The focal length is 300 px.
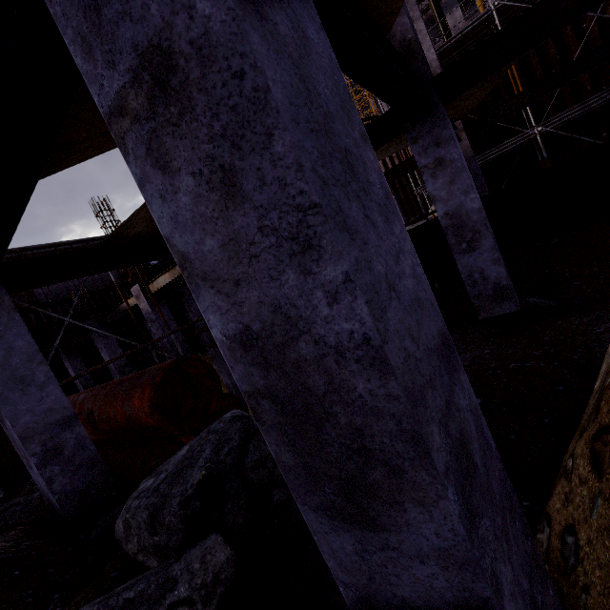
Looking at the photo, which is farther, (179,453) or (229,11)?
(179,453)

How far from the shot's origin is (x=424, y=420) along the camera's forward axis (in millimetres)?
826

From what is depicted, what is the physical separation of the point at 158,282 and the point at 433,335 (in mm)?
10679

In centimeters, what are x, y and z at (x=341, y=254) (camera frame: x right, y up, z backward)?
(9, 12, -74)

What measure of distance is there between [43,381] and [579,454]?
554cm

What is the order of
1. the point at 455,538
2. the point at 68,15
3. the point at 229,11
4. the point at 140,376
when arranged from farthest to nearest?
the point at 140,376, the point at 68,15, the point at 455,538, the point at 229,11

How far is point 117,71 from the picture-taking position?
36.2 inches

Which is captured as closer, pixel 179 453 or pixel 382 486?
pixel 382 486

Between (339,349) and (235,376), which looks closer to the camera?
(339,349)

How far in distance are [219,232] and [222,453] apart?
2.66m

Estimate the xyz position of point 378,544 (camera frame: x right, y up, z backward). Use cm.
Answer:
(25, -80, -101)

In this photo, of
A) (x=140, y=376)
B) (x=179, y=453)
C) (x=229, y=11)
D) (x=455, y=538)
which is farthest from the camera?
(x=140, y=376)

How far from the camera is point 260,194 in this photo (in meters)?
0.80

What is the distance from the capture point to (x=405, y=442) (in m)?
0.83

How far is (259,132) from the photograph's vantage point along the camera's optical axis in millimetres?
746

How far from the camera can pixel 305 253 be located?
0.79 metres

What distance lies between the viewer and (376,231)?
95 cm

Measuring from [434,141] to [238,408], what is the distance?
250 inches

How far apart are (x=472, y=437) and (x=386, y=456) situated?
439mm

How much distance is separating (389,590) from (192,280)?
4.20 feet

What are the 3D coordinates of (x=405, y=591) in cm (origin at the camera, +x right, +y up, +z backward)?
(34, -96, -102)

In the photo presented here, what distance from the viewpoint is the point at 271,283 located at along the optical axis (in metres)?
0.88

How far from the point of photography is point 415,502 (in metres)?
0.88
